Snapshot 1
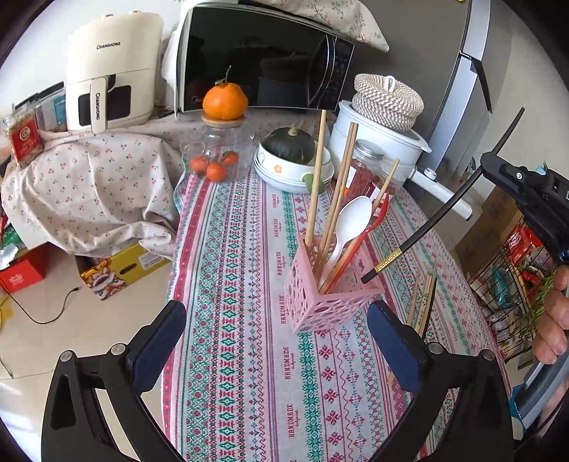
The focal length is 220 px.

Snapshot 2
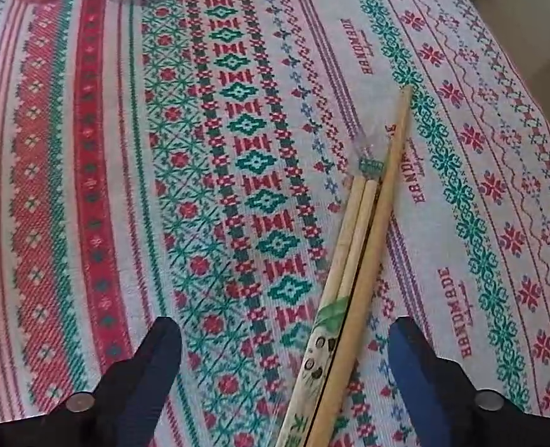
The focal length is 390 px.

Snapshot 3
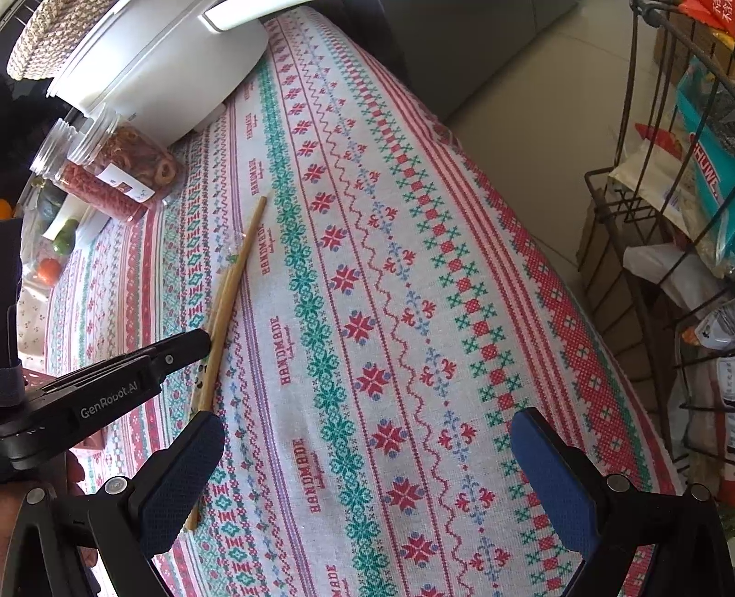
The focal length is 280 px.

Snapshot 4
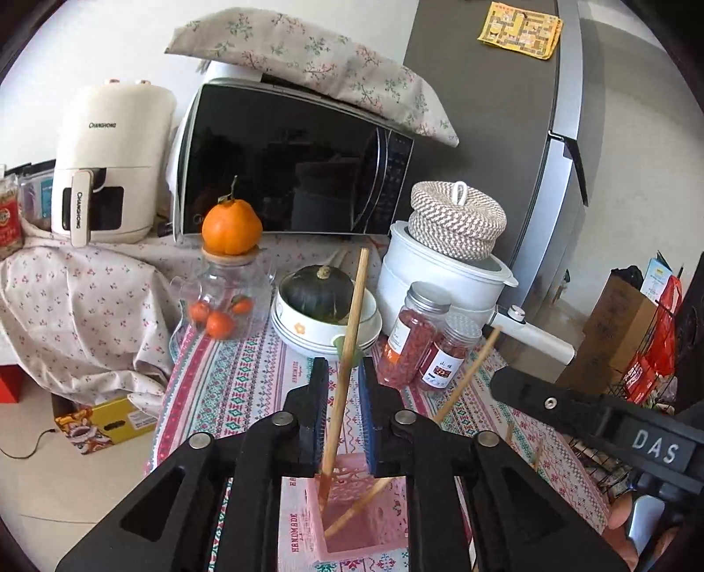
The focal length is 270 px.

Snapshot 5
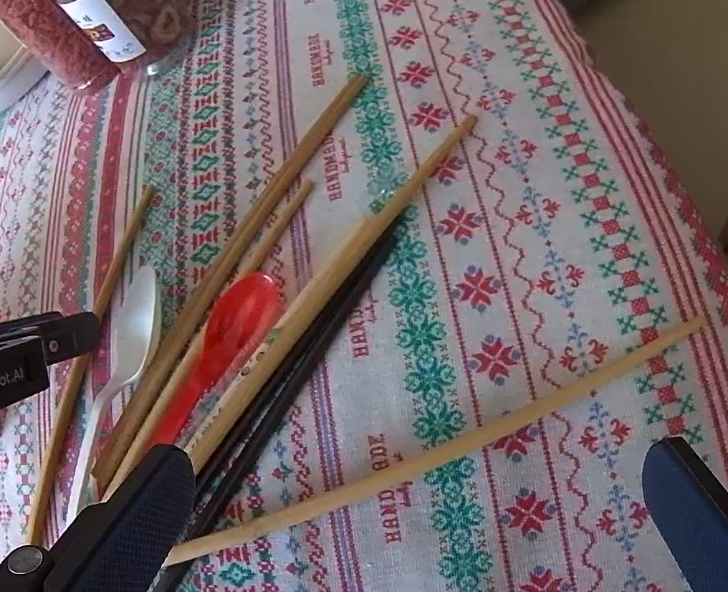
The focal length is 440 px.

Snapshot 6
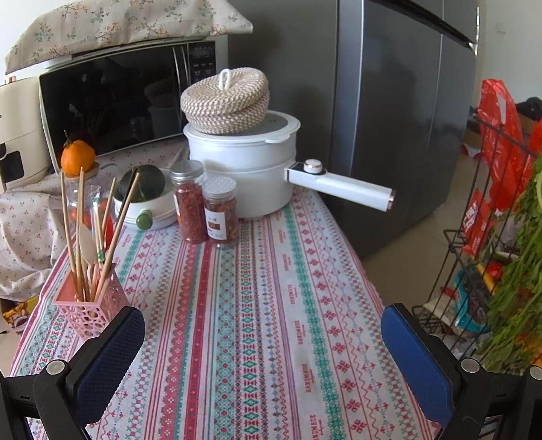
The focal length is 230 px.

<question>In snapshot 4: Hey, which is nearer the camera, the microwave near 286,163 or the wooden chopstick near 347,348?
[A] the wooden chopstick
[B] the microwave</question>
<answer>[A] the wooden chopstick</answer>
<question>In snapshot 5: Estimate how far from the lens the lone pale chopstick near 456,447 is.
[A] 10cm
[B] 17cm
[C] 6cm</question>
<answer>[B] 17cm</answer>
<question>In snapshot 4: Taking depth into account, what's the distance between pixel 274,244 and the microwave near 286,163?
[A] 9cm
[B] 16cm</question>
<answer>[B] 16cm</answer>
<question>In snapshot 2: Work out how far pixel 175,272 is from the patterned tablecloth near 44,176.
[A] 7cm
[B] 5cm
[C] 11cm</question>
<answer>[A] 7cm</answer>
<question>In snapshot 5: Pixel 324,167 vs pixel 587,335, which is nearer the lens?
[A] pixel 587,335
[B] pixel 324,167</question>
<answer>[A] pixel 587,335</answer>
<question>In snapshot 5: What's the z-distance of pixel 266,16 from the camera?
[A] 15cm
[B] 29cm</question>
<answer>[B] 29cm</answer>
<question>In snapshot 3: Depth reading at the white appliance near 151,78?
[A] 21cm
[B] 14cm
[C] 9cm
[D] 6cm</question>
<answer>[A] 21cm</answer>
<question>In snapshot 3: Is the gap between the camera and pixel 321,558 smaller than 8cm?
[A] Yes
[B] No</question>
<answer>[B] No</answer>
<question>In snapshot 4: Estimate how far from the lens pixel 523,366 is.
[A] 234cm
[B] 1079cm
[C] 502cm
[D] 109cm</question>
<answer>[D] 109cm</answer>
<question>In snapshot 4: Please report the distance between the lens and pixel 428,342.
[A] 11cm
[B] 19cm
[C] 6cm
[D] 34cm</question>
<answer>[D] 34cm</answer>
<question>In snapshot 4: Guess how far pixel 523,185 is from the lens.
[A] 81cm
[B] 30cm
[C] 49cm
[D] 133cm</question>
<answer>[C] 49cm</answer>
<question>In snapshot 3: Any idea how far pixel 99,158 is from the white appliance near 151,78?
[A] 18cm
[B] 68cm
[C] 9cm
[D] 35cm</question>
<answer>[C] 9cm</answer>
